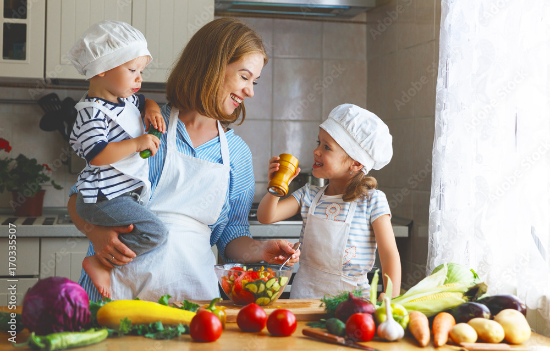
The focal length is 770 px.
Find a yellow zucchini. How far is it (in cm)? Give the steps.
Pixel: (141, 313)
Edges: (97, 312), (195, 314)
Span in pixels = sqrt((195 - 97)^2 + (314 - 312)^2) = 98 px
Actual span ≈ 22.9 cm
Depth = focal length * actual span / span in pixels = 770 * 22.9 / 98 = 179.9 cm
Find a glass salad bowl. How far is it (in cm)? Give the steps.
Pixel: (253, 282)
Edges: (218, 280), (287, 283)
Span in pixels = sqrt((287 - 218)^2 + (283 - 280)^2) = 69 px
Actual span ≈ 18.0 cm
Depth = focal length * actual span / span in pixels = 770 * 18.0 / 69 = 200.9 cm
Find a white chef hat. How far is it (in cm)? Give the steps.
Pixel: (106, 47)
Edges: (68, 58), (144, 37)
Span in pixels = sqrt((144 - 68)^2 + (58 - 37)^2) = 79 px
Actual span ≈ 22.4 cm
Depth = focal length * actual span / span in pixels = 770 * 22.4 / 79 = 218.3 cm
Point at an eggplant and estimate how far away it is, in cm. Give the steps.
Pixel: (503, 303)
Edges: (476, 301), (526, 307)
Span in pixels = sqrt((526 - 476)^2 + (307 - 301)^2) = 50 px
Actual span ≈ 12.4 cm
Depth = focal length * actual span / span in pixels = 770 * 12.4 / 50 = 191.0 cm
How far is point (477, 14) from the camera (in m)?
2.621
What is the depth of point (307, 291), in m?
2.423
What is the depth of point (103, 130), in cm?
216.7
